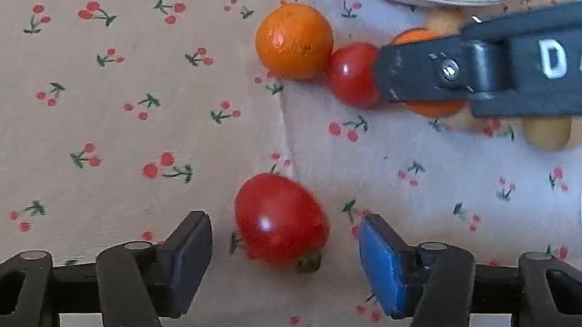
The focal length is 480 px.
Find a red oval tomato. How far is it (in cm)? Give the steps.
Position in the image: (281, 219)
Edges: (234, 207), (328, 238)
Size in the image = √((328 − 234)² + (238 − 207)²) = 99 px
Real size ≈ 3.3 cm
Distance from the camera = focal length × real size ÷ size in the image = 480 × 3.3 ÷ 99 = 16.0 cm
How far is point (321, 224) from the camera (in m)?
0.153
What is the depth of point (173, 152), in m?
0.191
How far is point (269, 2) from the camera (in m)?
0.246
